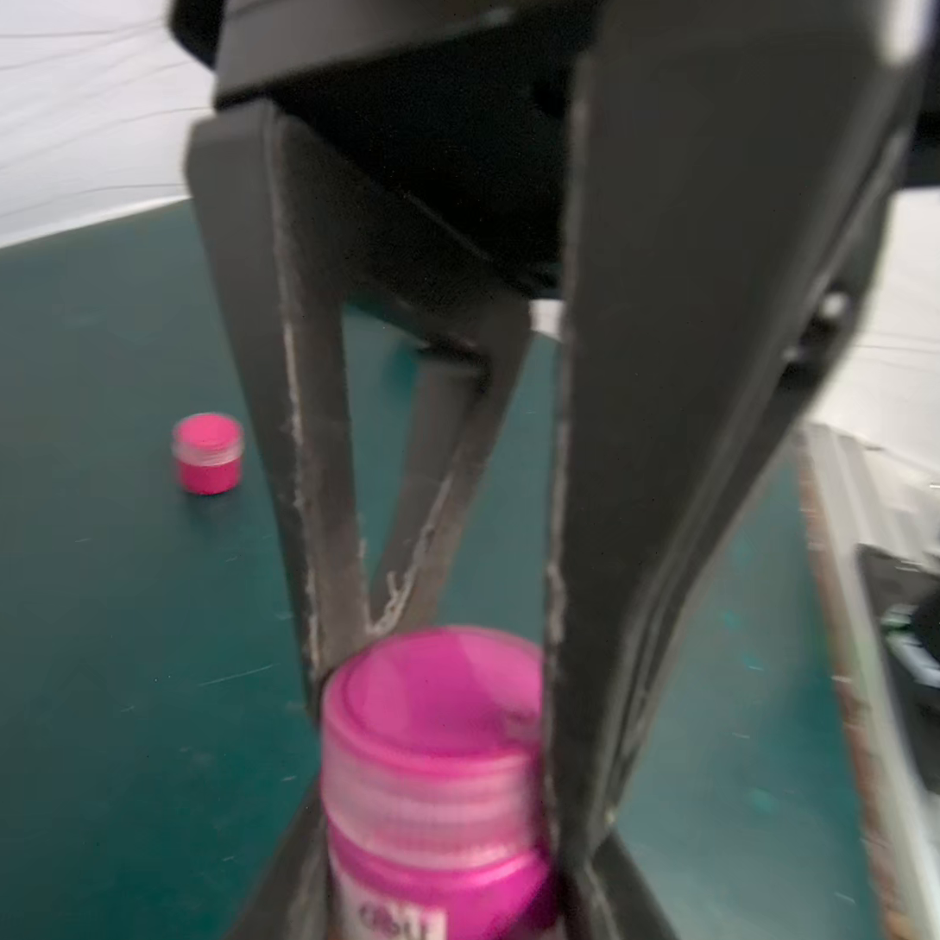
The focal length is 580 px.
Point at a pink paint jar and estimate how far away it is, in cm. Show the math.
Location: (431, 915)
Endpoints: (327, 827), (539, 813)
Span in the image = √((539 - 327)² + (827 - 813)²) = 212 px
Actual span ≈ 2.6 cm
Depth = focal length · actual span / span in the image = 580 · 2.6 / 212 = 7.1 cm
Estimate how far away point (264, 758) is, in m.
0.244
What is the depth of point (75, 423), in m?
0.360
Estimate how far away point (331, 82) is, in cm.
6.7
